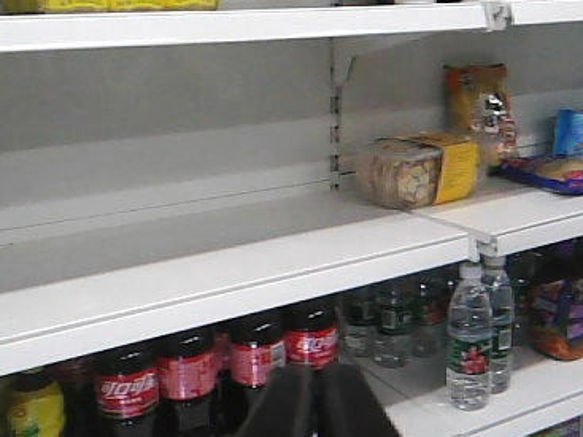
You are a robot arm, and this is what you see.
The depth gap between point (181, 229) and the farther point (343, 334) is 288 mm.
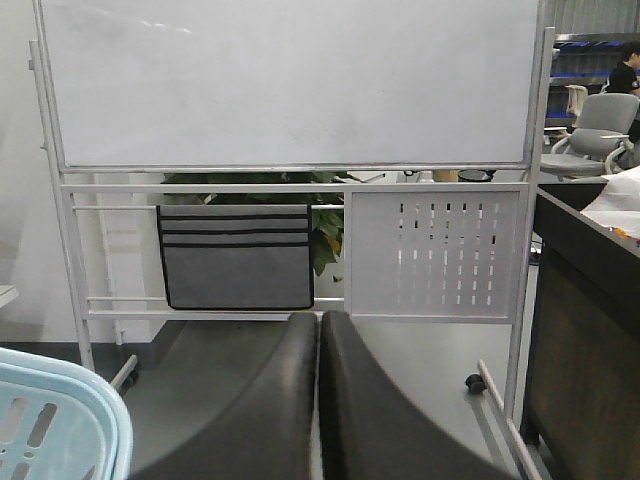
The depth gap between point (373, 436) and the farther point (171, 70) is 1129 mm.
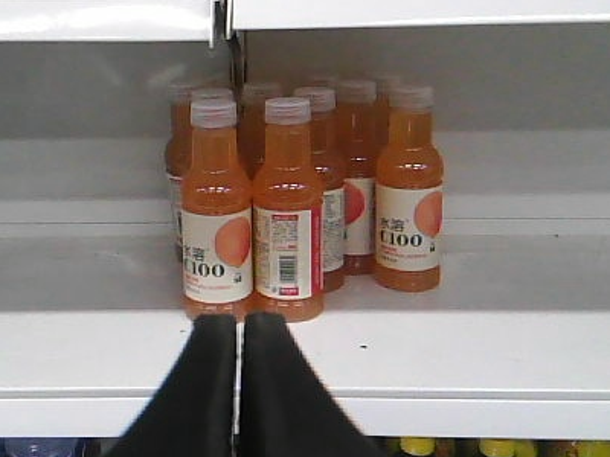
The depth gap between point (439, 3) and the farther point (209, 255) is 180 mm.
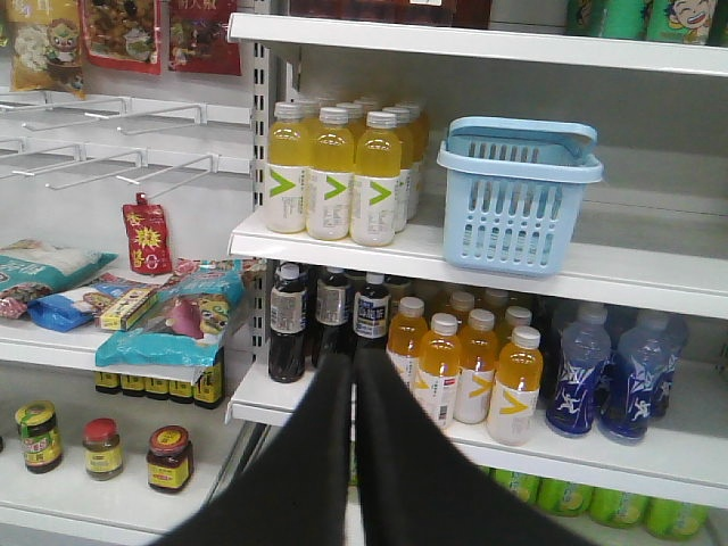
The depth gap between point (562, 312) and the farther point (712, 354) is 208 mm.
